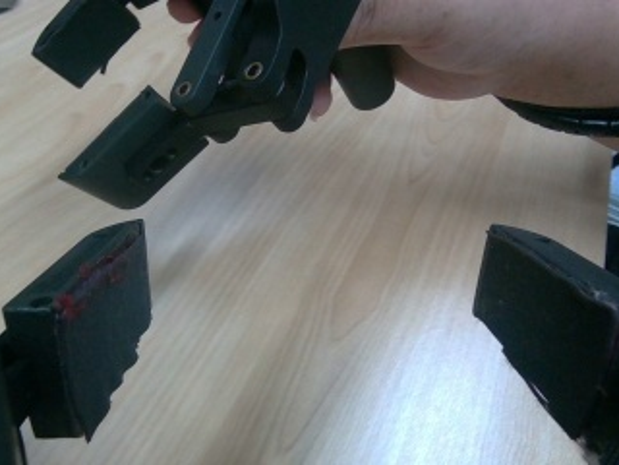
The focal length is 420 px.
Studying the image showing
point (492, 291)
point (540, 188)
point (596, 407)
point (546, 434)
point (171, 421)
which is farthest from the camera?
point (540, 188)

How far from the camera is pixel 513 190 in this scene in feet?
0.977

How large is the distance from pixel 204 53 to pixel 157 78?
8.97 inches

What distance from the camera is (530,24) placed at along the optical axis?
166 millimetres

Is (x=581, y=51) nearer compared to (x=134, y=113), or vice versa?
(x=134, y=113)

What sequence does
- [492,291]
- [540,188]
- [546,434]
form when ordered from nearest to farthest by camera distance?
[492,291]
[546,434]
[540,188]

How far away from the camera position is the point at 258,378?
0.196 meters

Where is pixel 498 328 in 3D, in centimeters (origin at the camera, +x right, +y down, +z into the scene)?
(4.2, 2.1, 9.7)

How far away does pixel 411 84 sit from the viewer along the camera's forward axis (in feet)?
0.670

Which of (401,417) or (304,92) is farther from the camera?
(401,417)

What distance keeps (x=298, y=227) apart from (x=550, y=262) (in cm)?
17.6

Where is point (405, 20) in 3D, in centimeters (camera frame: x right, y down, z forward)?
(3.2, -7.2, 14.5)

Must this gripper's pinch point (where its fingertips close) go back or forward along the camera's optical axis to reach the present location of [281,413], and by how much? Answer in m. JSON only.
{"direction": "forward", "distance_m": 0.076}

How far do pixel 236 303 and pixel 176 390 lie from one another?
0.168 feet

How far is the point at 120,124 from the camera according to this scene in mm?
111

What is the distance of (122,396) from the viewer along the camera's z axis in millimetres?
181

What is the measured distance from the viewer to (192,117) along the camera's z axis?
0.114 m

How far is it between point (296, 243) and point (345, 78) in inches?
3.67

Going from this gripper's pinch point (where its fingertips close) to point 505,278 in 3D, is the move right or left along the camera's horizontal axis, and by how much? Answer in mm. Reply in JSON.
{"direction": "right", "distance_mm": 42}

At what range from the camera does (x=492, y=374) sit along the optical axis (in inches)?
8.54

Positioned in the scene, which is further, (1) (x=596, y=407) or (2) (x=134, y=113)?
(2) (x=134, y=113)

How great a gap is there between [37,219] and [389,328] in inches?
8.04

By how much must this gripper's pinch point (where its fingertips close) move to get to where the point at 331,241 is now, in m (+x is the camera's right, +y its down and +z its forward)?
(0.012, -0.001, 0.136)

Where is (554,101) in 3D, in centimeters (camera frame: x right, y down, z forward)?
(11.4, -6.1, 20.5)

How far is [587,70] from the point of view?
18.9cm

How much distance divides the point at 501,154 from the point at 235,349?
0.790 ft

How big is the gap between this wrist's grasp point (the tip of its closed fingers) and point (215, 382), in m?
0.110
